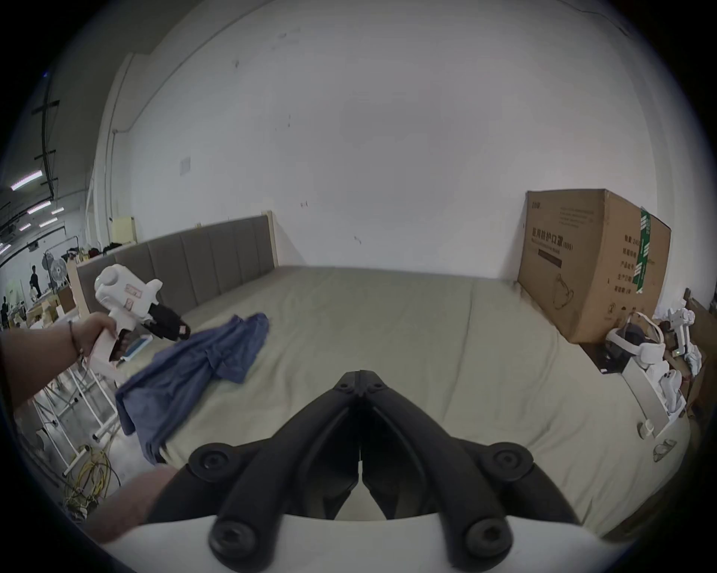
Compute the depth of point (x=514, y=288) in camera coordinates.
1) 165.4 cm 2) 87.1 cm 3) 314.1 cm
2
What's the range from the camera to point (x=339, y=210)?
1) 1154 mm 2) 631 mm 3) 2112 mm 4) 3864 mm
1
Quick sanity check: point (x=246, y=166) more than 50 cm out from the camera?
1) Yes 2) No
1
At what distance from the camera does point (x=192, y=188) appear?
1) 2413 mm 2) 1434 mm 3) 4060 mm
2
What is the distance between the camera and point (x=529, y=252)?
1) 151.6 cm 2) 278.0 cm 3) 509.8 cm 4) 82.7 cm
4
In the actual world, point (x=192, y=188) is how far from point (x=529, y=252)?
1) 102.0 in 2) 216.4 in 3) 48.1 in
1
